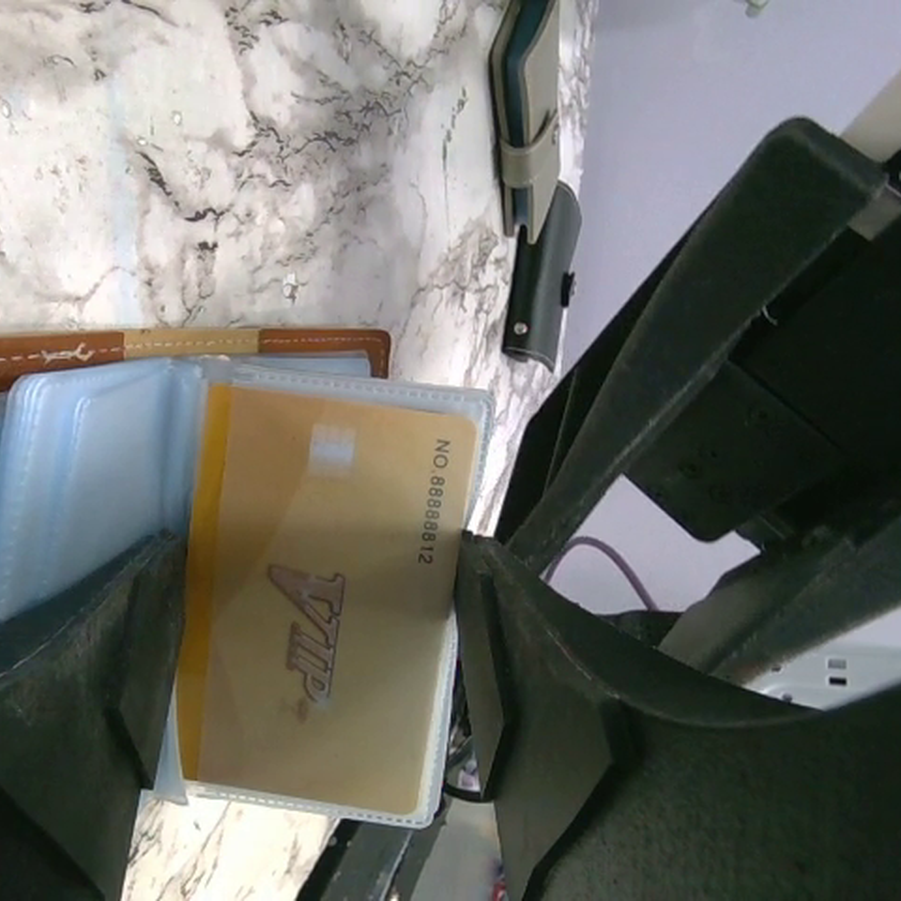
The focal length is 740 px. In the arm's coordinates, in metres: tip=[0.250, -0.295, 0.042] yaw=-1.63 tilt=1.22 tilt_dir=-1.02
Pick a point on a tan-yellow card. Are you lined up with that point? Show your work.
Tan-yellow card: pixel (329, 505)
Where the gripper would land, going straight down: (316, 552)
Error right in the picture ~ 0.000 m
Error up in the picture ~ 0.010 m
Picture right, in the arm's axes = (cos(yaw), sin(yaw)) = (cos(-1.63), sin(-1.63)) = (-0.059, -0.998)
Picture up, in the arm's axes = (-sin(yaw), cos(yaw)) = (0.998, -0.059)
Move = error right * picture right + error up * picture up = 0.000 * (-0.059, -0.998) + 0.010 * (0.998, -0.059) = (0.010, -0.001) m
Goal = tip + move = (0.250, -0.295) + (0.010, -0.001) = (0.260, -0.296) m
Distance to move = sqrt(0.010**2 + (-0.001)**2) = 0.010 m
Lined up (within 0.02 m)? 0.010 < 0.02, so yes
